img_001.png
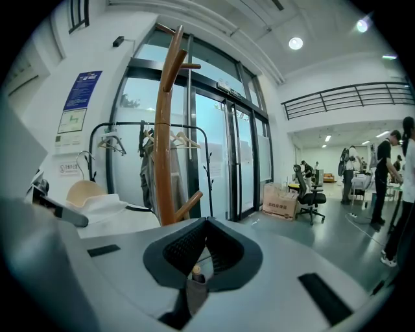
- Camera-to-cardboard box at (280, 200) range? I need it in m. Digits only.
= 1.71
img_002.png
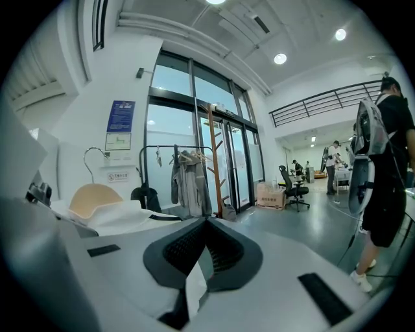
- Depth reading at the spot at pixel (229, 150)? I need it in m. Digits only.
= 2.28
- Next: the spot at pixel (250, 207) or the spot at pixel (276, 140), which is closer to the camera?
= spot at pixel (250, 207)
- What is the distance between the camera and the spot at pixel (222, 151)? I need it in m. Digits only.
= 2.19
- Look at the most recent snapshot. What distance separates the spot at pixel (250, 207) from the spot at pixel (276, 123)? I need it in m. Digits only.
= 3.94
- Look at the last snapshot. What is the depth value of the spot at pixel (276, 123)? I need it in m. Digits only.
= 3.76
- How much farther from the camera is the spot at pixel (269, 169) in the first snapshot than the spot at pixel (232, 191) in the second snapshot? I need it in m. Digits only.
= 0.39
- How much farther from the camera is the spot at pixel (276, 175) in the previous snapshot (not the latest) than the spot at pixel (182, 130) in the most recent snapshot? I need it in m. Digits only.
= 0.88
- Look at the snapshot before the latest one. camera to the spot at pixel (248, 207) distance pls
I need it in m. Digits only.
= 2.03
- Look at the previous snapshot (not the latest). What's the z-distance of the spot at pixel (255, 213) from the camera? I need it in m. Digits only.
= 2.05
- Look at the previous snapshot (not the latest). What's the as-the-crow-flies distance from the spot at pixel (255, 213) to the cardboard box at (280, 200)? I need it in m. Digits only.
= 0.64
